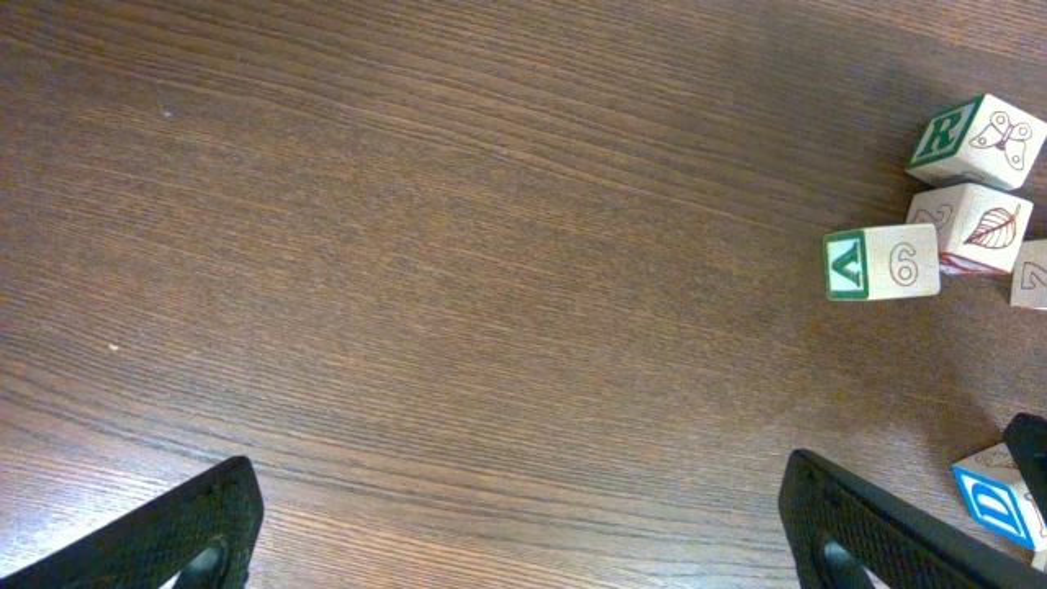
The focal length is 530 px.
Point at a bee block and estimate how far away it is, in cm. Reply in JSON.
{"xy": [979, 218], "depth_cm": 21.8}
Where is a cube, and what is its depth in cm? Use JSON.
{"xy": [979, 144], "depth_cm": 21.9}
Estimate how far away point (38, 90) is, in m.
0.24
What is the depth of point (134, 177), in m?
0.24
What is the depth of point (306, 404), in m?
0.24
